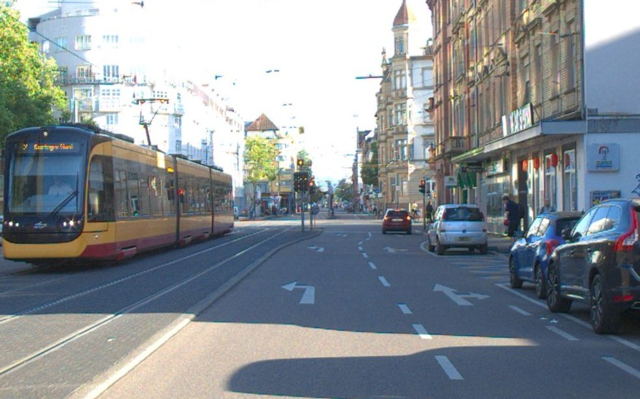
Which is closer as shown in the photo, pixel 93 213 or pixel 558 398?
pixel 558 398

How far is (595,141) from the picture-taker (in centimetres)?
3261

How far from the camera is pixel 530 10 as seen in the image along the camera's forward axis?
40631 mm

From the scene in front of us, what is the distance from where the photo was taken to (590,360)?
444 inches

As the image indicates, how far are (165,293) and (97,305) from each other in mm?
2428

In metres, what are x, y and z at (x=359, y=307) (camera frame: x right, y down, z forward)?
(0.65, 1.71, 17.22)

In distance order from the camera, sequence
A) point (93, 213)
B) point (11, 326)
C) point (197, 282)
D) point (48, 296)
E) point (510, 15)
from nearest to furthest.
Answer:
point (11, 326), point (48, 296), point (197, 282), point (93, 213), point (510, 15)

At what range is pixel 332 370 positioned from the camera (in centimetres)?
1069

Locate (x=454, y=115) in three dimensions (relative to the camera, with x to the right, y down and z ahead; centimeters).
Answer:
(869, -518, 6701)

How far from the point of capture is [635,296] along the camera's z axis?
12379 mm

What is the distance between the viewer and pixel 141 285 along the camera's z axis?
22.0 meters

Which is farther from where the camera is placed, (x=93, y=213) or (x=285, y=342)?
(x=93, y=213)

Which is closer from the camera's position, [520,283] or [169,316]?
[169,316]

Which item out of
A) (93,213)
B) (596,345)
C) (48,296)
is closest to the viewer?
(596,345)

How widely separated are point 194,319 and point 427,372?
5.47 metres

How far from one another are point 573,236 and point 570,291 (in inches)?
30.6

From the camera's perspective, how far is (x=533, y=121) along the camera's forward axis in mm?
36244

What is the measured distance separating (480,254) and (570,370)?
23986 mm

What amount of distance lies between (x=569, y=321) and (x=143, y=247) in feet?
57.9

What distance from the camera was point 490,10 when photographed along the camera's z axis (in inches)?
2021

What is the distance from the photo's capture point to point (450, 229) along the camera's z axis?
113 feet

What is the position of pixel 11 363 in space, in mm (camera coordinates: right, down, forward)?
(-3289, 1678, 11197)

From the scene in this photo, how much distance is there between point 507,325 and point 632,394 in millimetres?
5592
